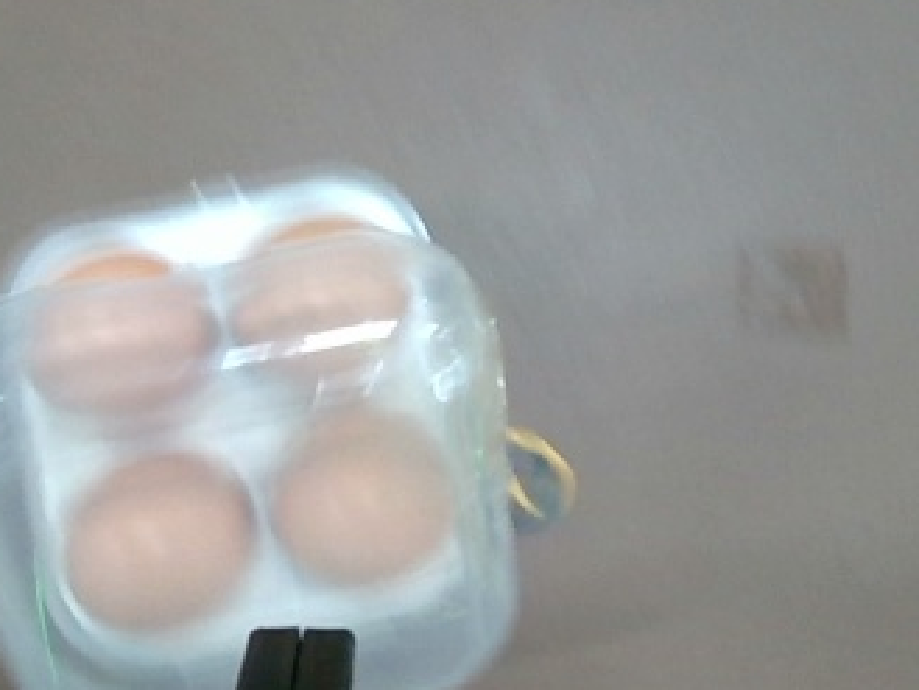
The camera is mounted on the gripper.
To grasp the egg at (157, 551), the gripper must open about 4.1 cm.
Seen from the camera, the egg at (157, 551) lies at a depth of 22.8 cm.
